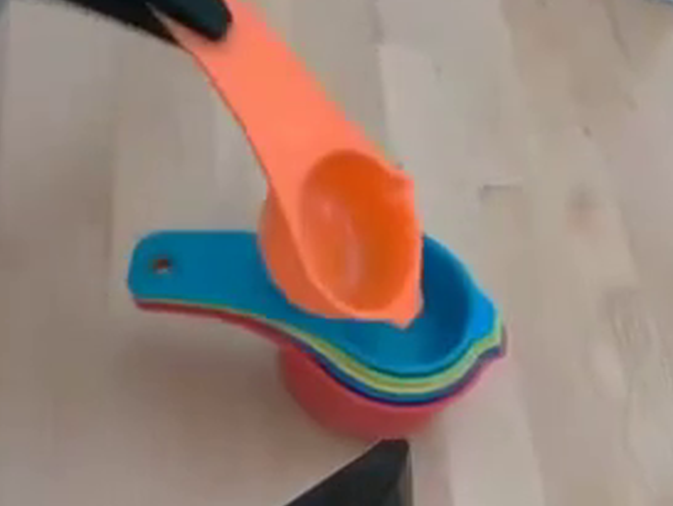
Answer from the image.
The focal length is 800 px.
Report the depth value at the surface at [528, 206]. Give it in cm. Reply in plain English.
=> The distance from the camera to the surface at [528, 206] is 44.9 cm.
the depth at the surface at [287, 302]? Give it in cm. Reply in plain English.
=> Along the camera's viewing axis, the surface at [287, 302] is 30.7 cm out.
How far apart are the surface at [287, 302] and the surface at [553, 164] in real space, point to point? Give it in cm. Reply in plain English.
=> Measured in 3D, the distance from the surface at [287, 302] to the surface at [553, 164] is 23.4 cm.
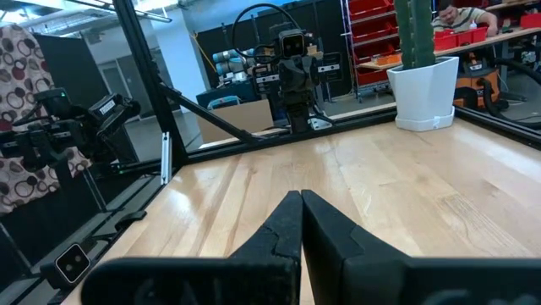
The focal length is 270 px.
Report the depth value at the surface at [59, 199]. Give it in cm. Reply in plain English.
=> The distance from the camera to the surface at [59, 199] is 210.3 cm.
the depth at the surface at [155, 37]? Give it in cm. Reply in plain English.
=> Along the camera's viewing axis, the surface at [155, 37] is 441.8 cm out.
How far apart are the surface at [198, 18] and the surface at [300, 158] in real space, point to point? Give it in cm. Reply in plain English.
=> Measured in 3D, the distance from the surface at [198, 18] to the surface at [300, 158] is 442.1 cm.
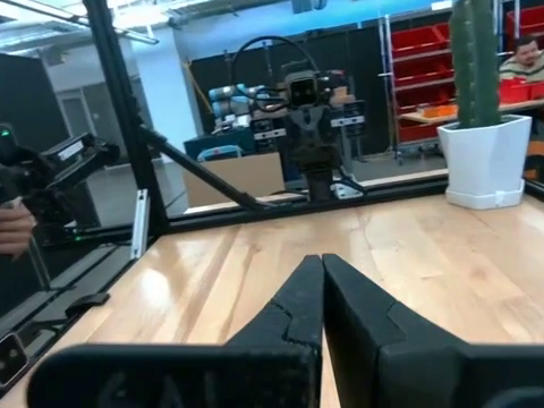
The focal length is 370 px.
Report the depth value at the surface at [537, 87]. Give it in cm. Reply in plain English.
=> The distance from the camera to the surface at [537, 87] is 278.2 cm.
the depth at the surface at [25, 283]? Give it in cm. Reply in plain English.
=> Along the camera's viewing axis, the surface at [25, 283] is 235.1 cm out.
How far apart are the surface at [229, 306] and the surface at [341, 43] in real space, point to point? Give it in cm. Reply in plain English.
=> Measured in 3D, the distance from the surface at [229, 306] to the surface at [341, 43] is 408.8 cm.
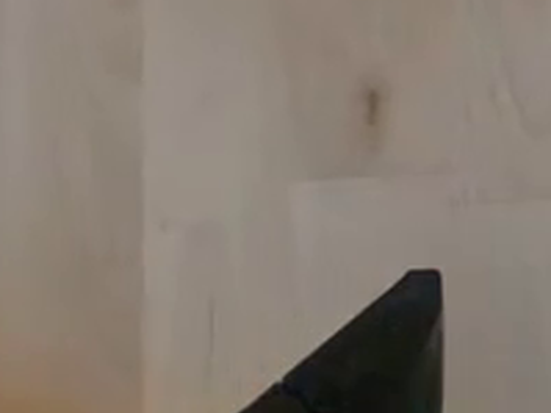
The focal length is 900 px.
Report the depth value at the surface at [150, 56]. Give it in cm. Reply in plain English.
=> The distance from the camera to the surface at [150, 56] is 29.1 cm.
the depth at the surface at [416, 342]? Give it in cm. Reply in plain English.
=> Along the camera's viewing axis, the surface at [416, 342] is 8.2 cm out.
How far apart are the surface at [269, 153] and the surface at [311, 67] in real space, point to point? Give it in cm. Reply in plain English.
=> Measured in 3D, the distance from the surface at [269, 153] to the surface at [311, 67] is 2.9 cm.
